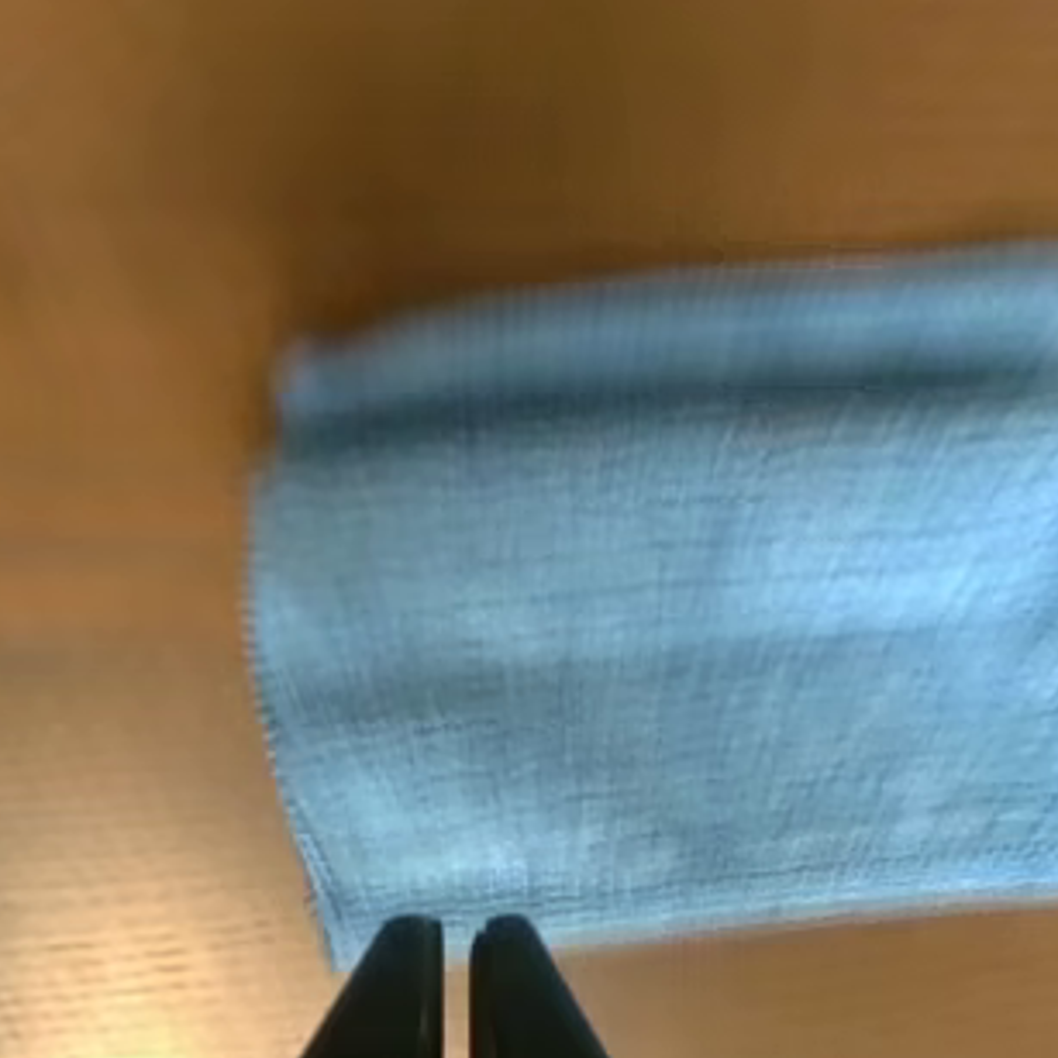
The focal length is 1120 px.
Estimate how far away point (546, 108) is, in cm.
21.7
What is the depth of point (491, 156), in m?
0.216
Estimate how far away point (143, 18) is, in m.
0.208
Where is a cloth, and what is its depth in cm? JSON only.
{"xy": [949, 577], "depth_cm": 21.9}
